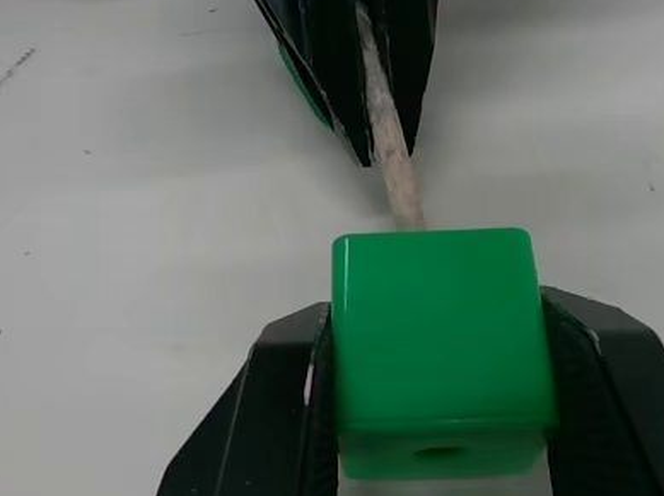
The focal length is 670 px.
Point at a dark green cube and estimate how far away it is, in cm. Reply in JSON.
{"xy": [436, 341], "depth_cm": 8.1}
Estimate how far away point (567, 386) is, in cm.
7.7
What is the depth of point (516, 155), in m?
0.128
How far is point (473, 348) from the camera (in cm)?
8.0
